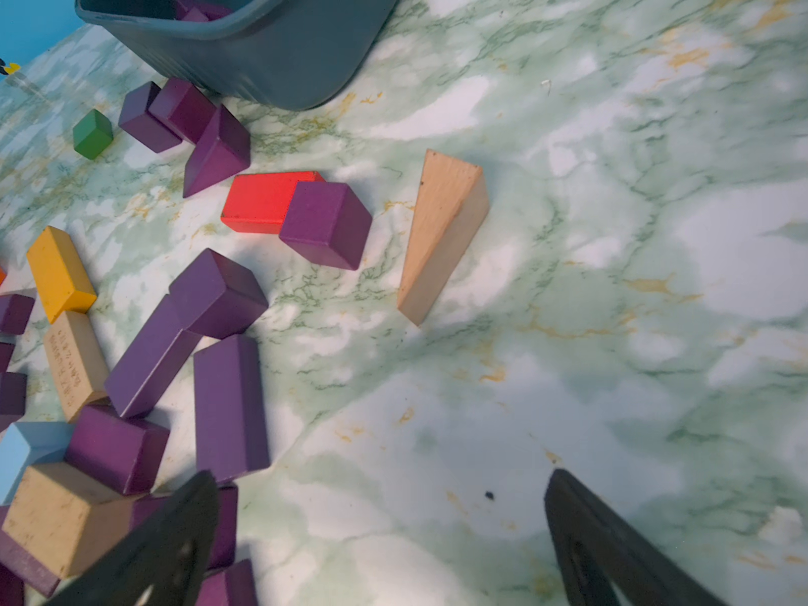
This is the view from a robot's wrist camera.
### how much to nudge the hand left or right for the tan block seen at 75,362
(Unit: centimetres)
left 18.4 centimetres

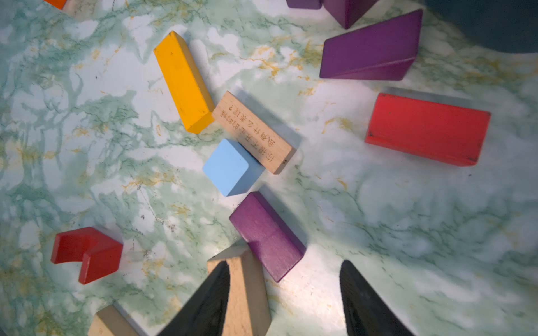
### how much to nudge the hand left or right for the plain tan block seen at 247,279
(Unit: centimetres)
left 2.4 centimetres

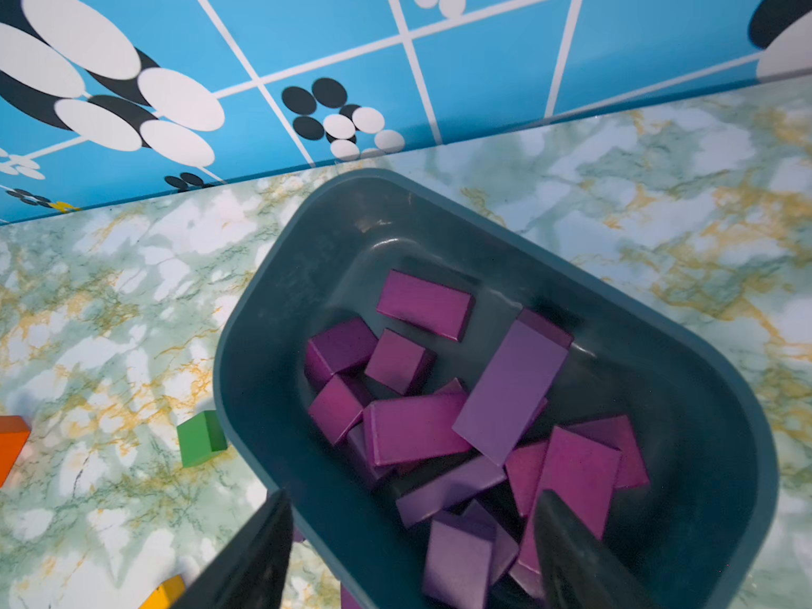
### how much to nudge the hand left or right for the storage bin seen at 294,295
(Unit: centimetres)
left 7.4 centimetres

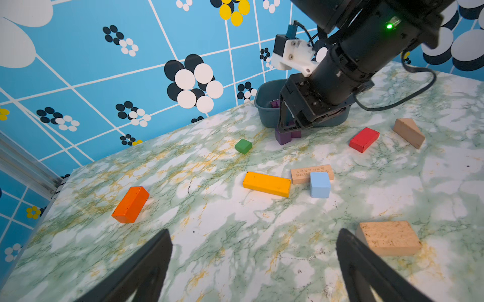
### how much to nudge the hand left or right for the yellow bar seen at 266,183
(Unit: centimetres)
right 3.1 centimetres

